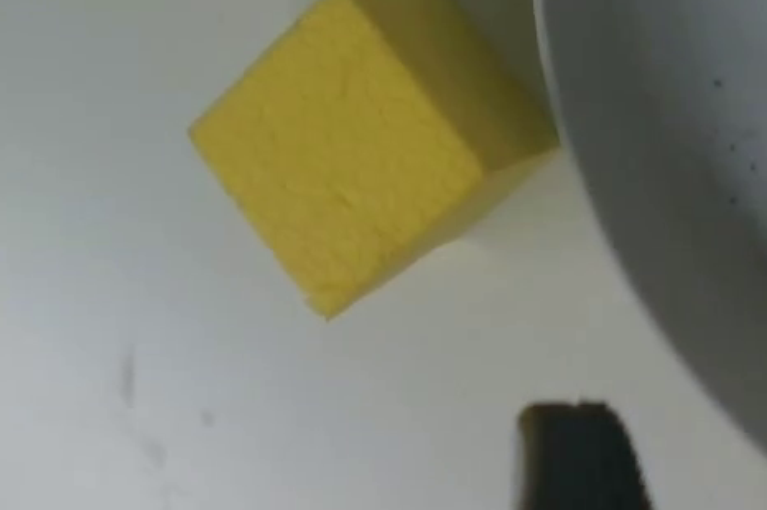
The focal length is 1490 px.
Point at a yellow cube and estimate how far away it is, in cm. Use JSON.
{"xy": [376, 132], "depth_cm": 20.6}
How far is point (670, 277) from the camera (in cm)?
21.0
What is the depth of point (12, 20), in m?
0.277
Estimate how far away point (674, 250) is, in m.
0.212
